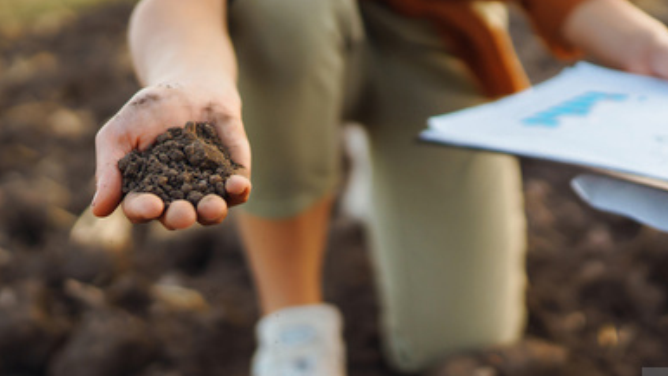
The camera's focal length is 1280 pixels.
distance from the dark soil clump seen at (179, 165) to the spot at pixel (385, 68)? Estimated: 39.1cm.
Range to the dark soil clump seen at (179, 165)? Its depth is about 72.7cm.
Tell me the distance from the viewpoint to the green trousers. Its depth is about 111.1cm.
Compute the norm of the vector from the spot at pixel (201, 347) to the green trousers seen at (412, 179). Straight line: 24.3cm.
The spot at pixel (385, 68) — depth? Around 109.0cm.
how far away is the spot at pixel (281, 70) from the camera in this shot It's roughly 96.0cm from the lens.
